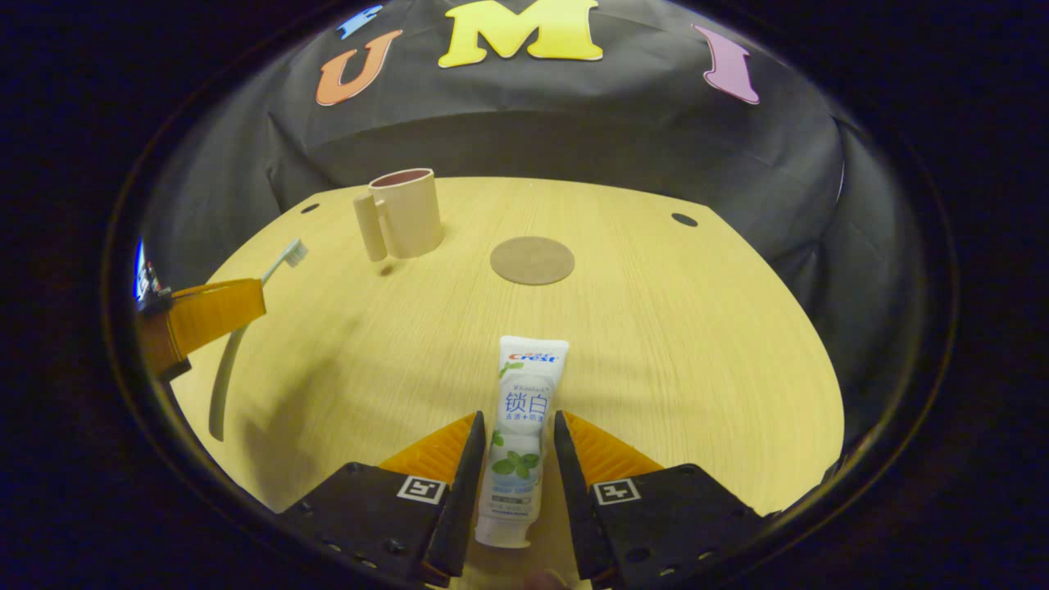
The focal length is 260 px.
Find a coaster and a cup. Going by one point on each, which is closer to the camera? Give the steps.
Coaster: at (532, 260), depth ≈ 27.7 cm
Cup: at (406, 213), depth ≈ 23.2 cm
Comparison: 23.2 < 27.7
Answer: cup
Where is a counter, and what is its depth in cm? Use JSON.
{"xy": [697, 344], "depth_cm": 19.9}
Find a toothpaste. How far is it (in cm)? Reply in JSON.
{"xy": [524, 418], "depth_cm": 13.4}
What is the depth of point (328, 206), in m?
0.433
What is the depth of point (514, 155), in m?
0.456
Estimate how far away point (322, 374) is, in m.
0.161
